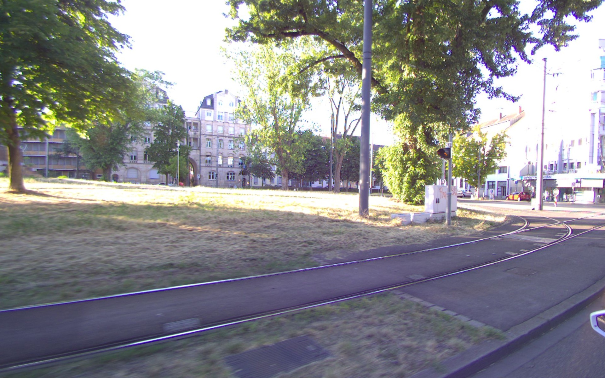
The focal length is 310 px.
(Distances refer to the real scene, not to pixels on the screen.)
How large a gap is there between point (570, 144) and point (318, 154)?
4131 cm

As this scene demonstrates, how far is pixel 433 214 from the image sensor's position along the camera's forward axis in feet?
41.3

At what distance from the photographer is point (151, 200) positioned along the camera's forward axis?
463 inches

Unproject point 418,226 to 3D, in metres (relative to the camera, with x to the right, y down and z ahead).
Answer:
(3.70, 1.09, 10.09)

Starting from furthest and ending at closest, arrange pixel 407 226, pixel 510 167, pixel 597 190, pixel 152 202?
pixel 510 167, pixel 597 190, pixel 152 202, pixel 407 226

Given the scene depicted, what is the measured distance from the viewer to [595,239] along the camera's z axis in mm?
9305

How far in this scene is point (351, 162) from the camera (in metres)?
60.2

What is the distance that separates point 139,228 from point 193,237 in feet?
5.20

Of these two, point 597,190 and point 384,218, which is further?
point 597,190

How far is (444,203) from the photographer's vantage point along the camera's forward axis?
1111 centimetres

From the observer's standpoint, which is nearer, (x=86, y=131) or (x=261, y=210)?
(x=261, y=210)

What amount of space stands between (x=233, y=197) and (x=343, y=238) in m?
7.03

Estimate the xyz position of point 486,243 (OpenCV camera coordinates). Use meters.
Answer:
(4.83, 1.33, 8.24)

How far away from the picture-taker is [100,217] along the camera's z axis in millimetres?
7719

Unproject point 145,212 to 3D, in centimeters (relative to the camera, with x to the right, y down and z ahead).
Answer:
(-476, 61, 927)

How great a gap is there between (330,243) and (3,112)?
12481 millimetres

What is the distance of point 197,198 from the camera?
13157 mm

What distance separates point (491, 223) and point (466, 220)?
3.61ft

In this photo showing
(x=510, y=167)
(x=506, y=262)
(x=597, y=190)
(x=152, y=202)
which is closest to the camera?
(x=506, y=262)

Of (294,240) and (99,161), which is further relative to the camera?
(99,161)

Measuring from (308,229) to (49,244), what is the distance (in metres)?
5.24

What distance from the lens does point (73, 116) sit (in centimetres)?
1173

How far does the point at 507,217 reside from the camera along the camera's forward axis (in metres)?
15.6
